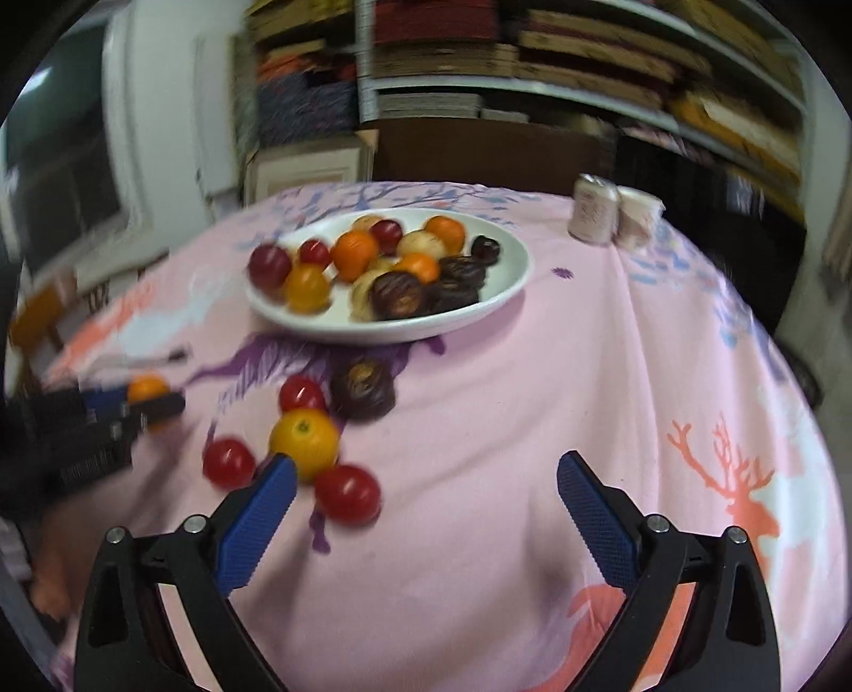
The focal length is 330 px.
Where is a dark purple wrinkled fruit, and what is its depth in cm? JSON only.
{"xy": [362, 390], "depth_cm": 17.9}
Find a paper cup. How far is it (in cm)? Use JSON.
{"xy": [640, 209], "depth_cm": 34.1}
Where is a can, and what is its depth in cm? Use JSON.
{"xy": [592, 224], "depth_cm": 37.8}
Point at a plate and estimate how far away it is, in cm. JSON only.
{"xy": [335, 325], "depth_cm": 18.7}
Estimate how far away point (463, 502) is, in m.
0.15
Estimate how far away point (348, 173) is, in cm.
108.6
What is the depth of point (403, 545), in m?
0.13
